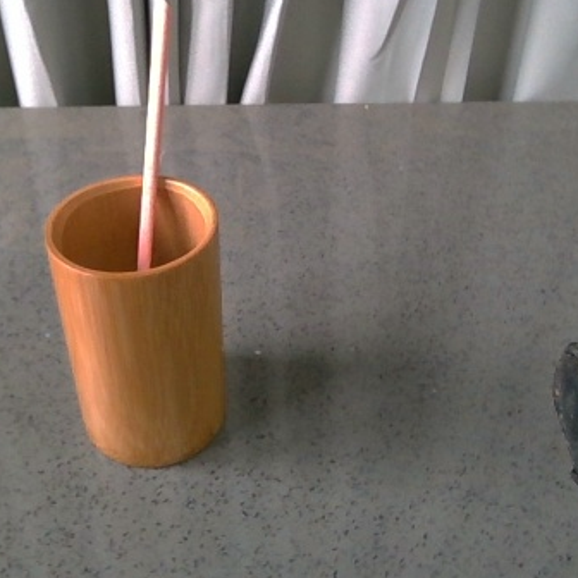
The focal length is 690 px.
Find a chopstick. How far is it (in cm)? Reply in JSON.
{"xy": [155, 131], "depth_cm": 34.0}
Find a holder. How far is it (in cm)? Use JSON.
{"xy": [138, 338], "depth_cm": 30.4}
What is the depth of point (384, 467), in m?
0.354
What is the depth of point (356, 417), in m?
0.380
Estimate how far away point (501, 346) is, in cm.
42.3
